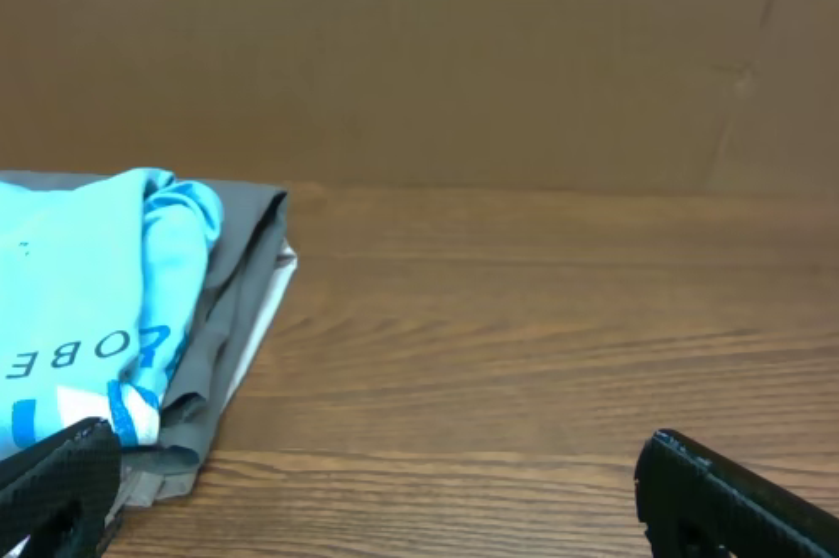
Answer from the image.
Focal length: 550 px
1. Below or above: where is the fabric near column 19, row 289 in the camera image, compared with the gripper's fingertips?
above
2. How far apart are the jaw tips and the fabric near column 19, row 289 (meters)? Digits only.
0.235
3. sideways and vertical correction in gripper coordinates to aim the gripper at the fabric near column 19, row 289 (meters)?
left 0.171 / down 0.054
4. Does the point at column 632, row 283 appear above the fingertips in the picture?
yes
